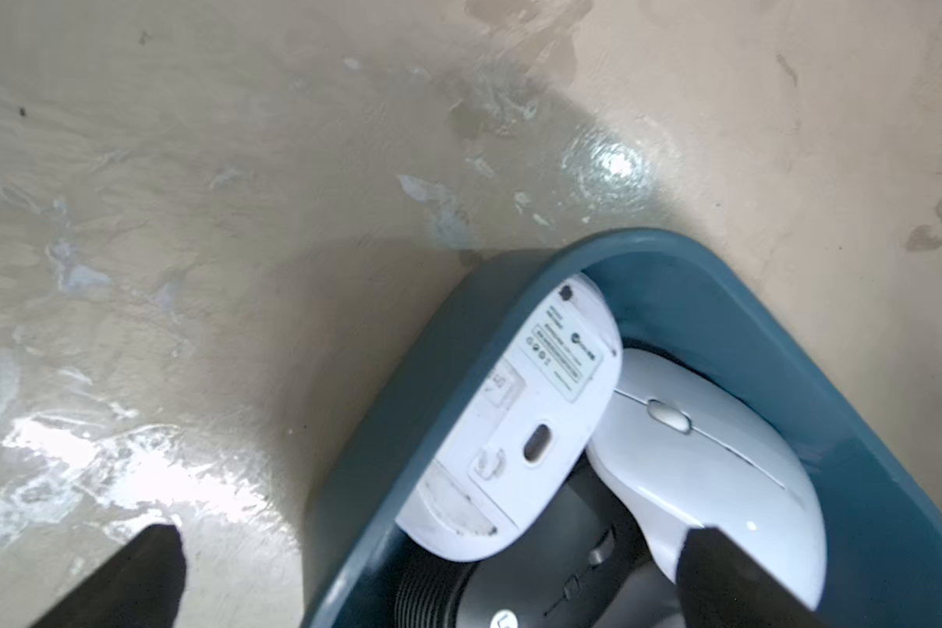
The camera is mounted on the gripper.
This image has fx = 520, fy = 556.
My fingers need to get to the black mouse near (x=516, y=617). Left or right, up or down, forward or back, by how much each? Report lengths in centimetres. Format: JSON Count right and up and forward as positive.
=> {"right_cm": 2.6, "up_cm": -8.7, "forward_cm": 4.0}
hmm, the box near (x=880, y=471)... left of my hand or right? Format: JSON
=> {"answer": "right"}
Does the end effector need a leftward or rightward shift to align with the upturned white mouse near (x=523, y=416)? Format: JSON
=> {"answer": "right"}
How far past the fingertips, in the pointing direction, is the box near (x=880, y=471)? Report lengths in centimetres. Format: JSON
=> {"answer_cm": 6.6}
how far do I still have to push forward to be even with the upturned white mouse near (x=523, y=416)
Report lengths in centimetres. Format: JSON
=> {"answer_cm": 6.1}
